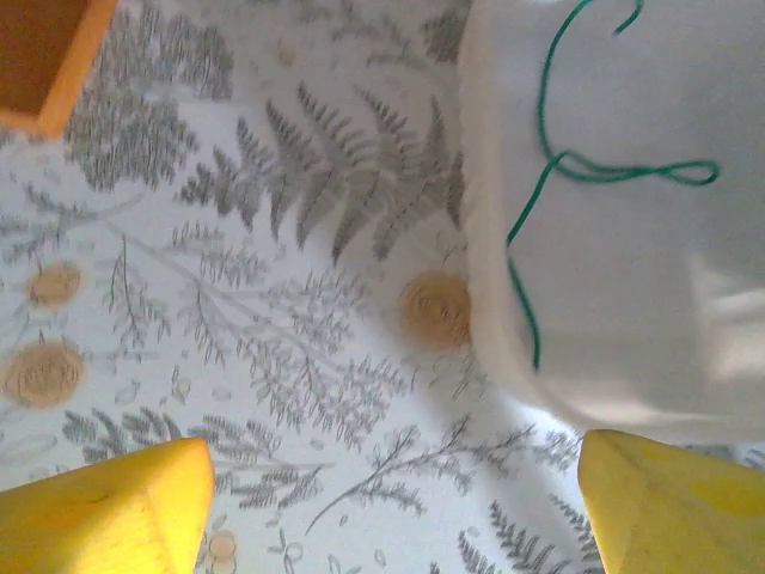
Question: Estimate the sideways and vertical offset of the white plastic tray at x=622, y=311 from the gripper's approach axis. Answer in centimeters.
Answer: Move the gripper 12.0 centimeters to the right and 4.5 centimeters down.

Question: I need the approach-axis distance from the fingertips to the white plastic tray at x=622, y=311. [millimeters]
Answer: The white plastic tray at x=622, y=311: 143 millimeters.

